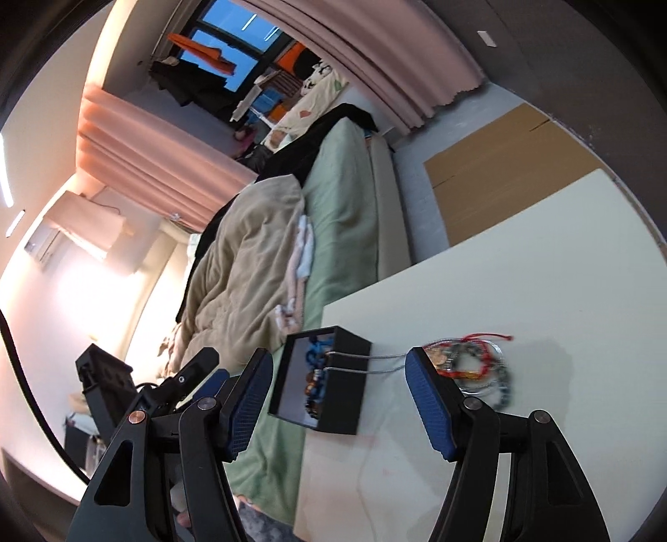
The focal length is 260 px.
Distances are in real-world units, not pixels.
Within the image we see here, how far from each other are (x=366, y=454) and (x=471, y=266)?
0.745ft

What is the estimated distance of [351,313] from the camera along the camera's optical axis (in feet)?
1.184

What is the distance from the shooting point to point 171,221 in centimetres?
209.3

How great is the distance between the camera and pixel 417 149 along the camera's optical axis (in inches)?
49.69

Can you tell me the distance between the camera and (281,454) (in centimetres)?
32.5

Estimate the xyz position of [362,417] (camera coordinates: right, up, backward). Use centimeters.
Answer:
(2.8, -14.7, -26.0)

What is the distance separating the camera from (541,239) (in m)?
0.185

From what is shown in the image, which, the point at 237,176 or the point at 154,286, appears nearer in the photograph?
the point at 237,176

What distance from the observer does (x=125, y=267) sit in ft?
5.692

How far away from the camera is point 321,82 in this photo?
119.9 cm

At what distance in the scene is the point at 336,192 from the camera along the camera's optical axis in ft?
2.186

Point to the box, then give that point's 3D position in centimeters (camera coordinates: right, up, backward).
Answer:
[345, 387], at (0.9, -10.8, -25.9)

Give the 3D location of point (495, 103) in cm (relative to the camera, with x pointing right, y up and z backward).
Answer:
(82.7, 95.7, -88.9)

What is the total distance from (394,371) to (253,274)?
429 mm

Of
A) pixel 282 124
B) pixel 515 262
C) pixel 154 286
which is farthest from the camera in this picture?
pixel 154 286

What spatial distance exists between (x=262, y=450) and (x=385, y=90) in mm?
1598

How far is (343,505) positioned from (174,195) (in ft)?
7.931

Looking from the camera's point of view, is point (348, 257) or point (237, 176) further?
point (237, 176)
